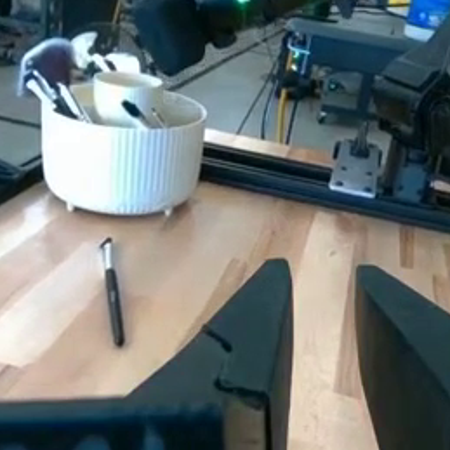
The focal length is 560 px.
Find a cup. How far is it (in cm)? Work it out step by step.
Location: (122, 87)
Opposite edges: (94, 99), (162, 99)
Size in the image = 162 - 94 = 68 px
Physical size ≈ 5.9 cm
Distance from the camera = focal length · physical size / size in the image = 560 · 5.9 / 68 = 48.6 cm
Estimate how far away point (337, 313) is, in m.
0.427
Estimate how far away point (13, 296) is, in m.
0.386
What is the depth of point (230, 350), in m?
0.070
